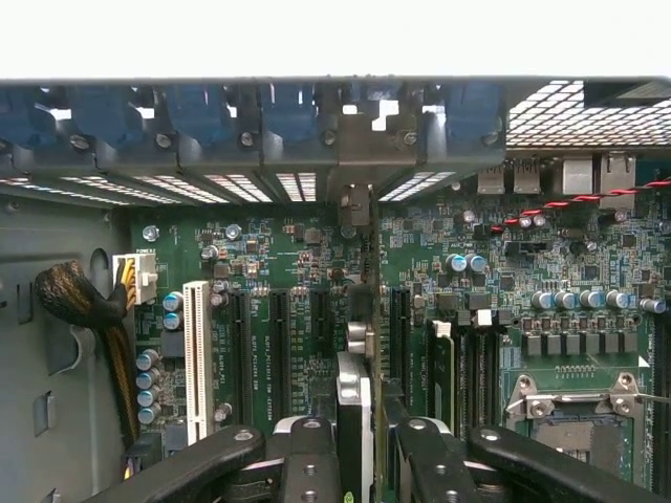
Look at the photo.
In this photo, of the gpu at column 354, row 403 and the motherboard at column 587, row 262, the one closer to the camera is the gpu.
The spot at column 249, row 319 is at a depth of 20.7 cm.
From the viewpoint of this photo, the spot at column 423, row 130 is 10.4 cm away.
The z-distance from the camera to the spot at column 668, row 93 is 8.0 cm.
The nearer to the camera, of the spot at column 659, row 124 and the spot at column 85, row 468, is the spot at column 659, row 124.
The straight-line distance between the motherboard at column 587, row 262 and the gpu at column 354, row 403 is 16.4 cm.
